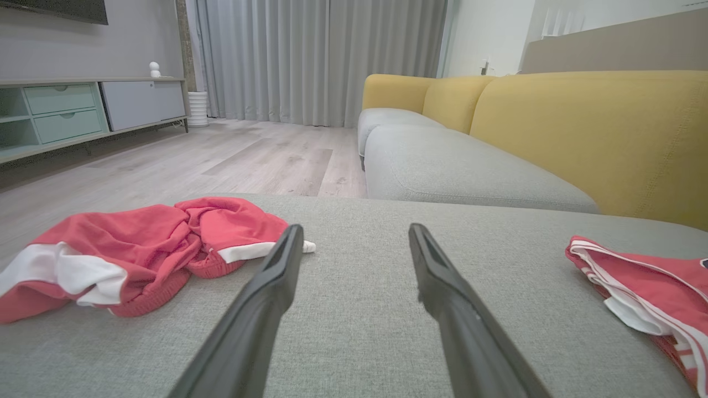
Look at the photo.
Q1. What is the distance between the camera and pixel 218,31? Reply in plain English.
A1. The depth of pixel 218,31 is 3.14 m.

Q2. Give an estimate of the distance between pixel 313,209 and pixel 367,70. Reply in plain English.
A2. The distance separating pixel 313,209 and pixel 367,70 is roughly 3.47 m.

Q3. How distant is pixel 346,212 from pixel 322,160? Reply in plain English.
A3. The real-world distance between pixel 322,160 and pixel 346,212 is approximately 1.69 m.

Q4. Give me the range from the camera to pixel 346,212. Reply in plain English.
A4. Along the camera's viewing axis, pixel 346,212 is 0.41 m out.

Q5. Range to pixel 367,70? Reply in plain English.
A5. The estimated depth of pixel 367,70 from the camera is 3.38 m.

